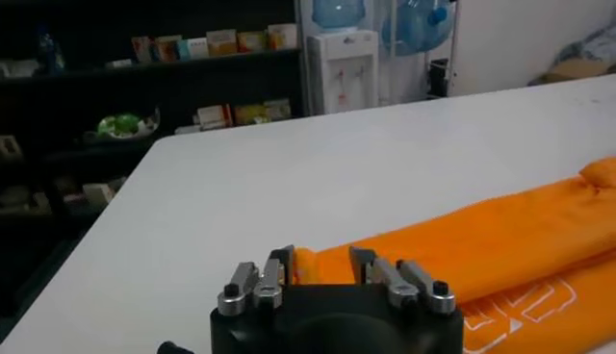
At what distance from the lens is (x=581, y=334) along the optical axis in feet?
0.752

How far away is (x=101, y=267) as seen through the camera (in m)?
0.314

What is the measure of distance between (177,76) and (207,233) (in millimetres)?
1661

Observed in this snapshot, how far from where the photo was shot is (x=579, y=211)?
29.5 centimetres

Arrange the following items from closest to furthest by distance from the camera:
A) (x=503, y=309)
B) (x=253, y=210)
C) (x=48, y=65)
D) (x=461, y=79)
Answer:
(x=503, y=309), (x=253, y=210), (x=48, y=65), (x=461, y=79)

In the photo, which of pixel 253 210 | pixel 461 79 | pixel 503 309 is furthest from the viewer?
pixel 461 79

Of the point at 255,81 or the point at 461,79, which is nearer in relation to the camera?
the point at 255,81

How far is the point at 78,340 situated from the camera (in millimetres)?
242

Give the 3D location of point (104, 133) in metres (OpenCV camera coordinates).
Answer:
(-1.039, -0.234, 1.576)

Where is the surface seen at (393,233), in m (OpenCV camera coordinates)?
(0.077, 0.050, 0.298)

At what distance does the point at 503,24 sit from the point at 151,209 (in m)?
2.332

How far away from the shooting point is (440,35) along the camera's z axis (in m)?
1.502

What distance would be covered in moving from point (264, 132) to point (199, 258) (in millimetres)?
354

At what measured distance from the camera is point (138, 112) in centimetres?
180.0

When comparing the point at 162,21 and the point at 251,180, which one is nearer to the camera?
the point at 251,180

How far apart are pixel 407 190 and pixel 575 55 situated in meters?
2.549

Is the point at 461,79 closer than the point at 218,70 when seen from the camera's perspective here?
No

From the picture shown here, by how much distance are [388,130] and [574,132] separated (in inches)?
11.19

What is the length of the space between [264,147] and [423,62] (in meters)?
1.780

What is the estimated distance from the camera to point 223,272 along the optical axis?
0.957 ft

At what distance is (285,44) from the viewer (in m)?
1.574

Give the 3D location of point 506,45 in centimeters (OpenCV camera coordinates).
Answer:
(126.7, -86.8, 202.6)

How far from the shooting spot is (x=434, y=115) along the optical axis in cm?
61.5
